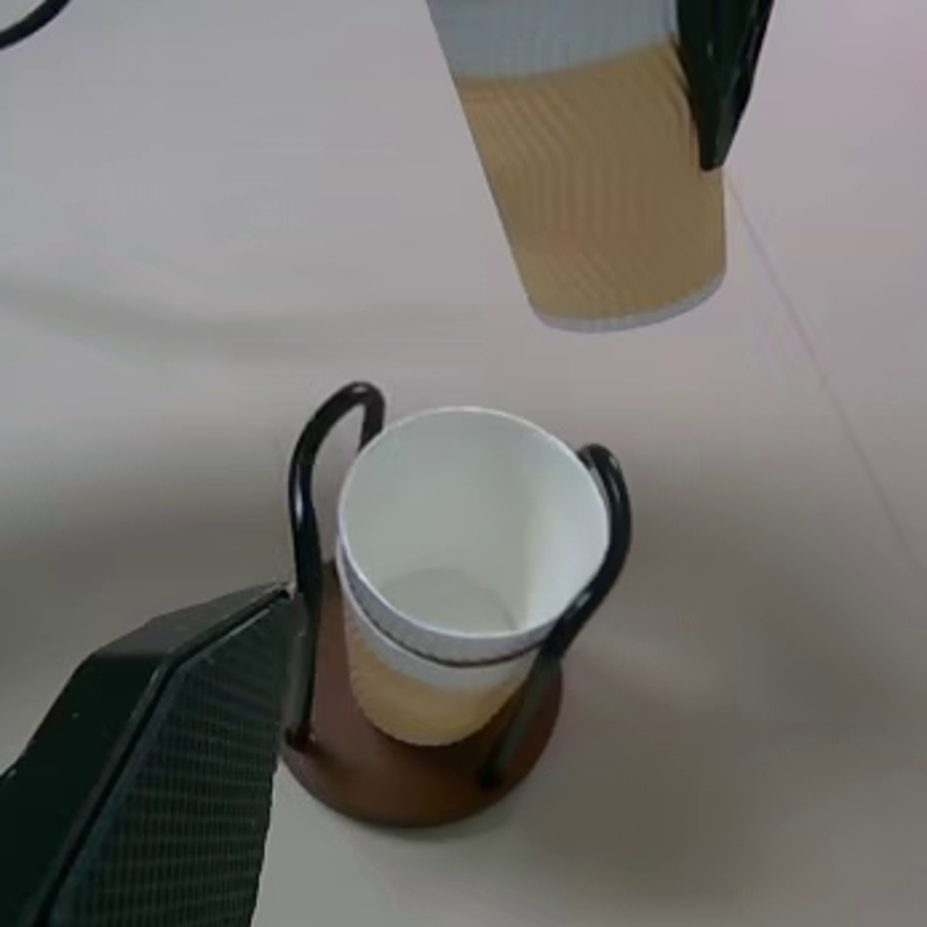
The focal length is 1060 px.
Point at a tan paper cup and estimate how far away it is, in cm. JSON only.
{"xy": [557, 33], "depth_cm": 22.8}
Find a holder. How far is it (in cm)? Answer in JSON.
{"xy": [386, 781], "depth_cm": 33.9}
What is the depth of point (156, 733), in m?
0.07
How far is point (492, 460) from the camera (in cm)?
30.5
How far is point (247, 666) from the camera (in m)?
0.09
